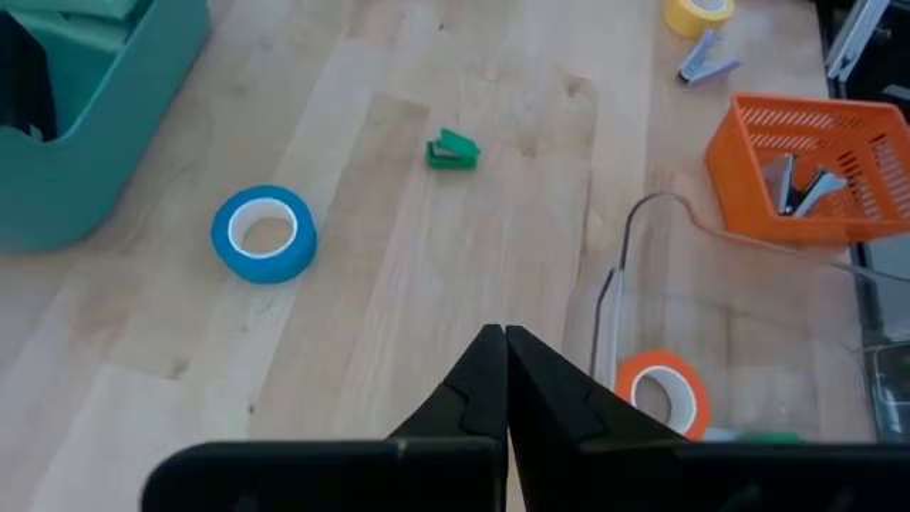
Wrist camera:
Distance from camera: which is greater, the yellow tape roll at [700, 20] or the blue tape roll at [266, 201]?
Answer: the yellow tape roll
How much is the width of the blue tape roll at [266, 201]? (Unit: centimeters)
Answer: about 6 centimeters
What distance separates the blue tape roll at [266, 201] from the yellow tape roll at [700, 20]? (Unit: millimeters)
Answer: about 432 millimeters
